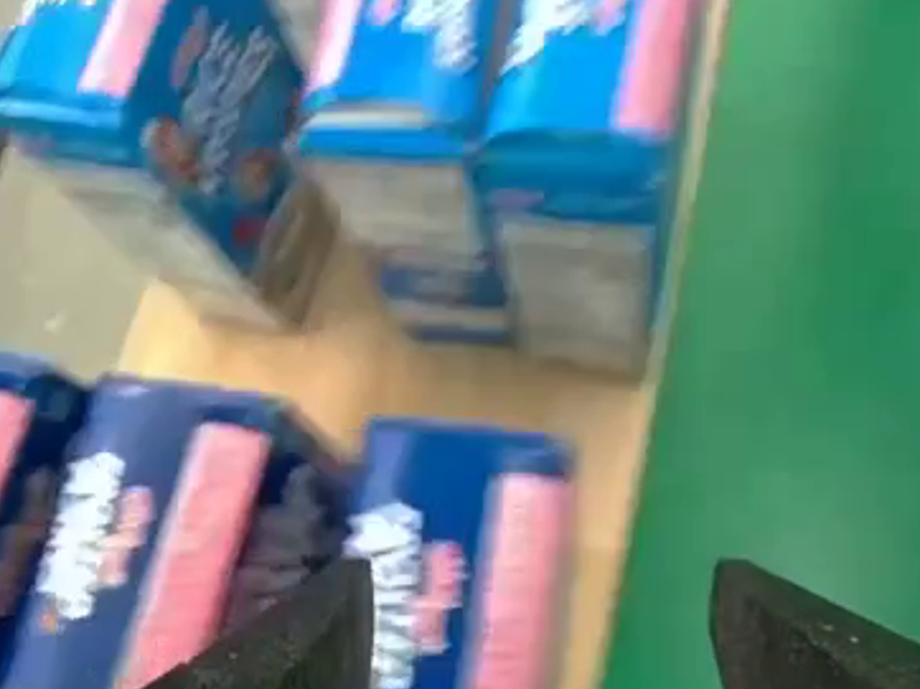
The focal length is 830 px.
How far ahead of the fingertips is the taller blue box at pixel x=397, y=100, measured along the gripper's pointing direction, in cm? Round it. 9
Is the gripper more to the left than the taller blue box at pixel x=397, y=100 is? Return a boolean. false
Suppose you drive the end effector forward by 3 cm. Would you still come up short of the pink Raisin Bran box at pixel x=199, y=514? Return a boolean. true
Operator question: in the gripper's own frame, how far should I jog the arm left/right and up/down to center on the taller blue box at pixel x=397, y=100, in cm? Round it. 3 to the left / 7 up
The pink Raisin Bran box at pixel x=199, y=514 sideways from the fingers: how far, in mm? 61 to the left
